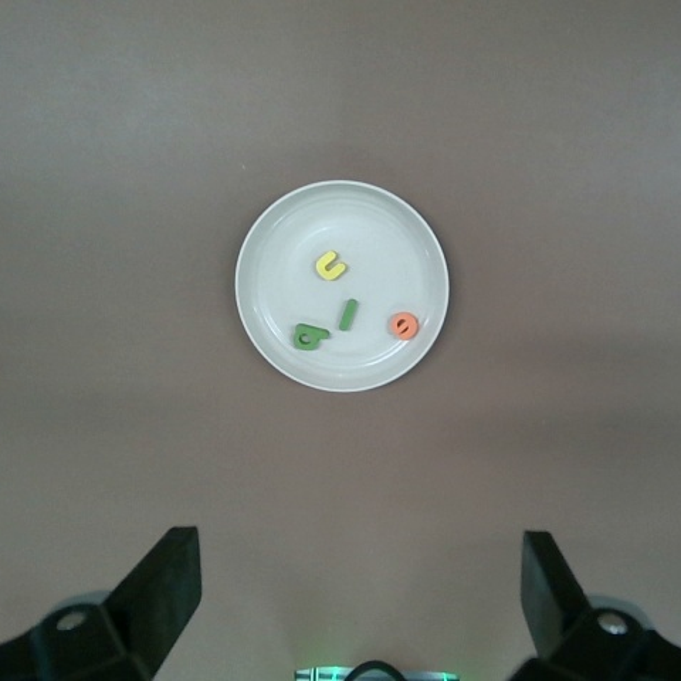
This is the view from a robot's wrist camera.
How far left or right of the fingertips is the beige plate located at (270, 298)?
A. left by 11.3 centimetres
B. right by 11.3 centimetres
A
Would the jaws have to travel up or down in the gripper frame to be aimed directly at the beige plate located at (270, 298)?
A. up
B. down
A
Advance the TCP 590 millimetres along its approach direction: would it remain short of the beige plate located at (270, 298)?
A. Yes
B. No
B
